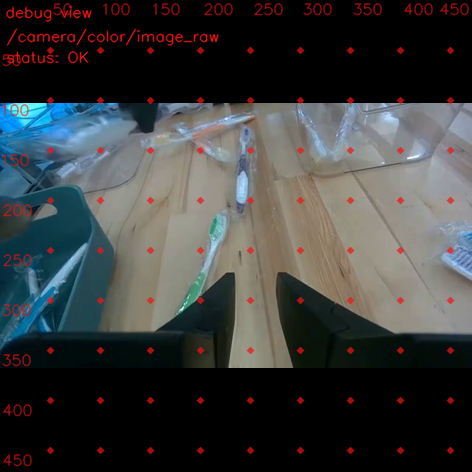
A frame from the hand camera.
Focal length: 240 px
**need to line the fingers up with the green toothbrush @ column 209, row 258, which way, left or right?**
left

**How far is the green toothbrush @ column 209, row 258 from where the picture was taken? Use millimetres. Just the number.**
228

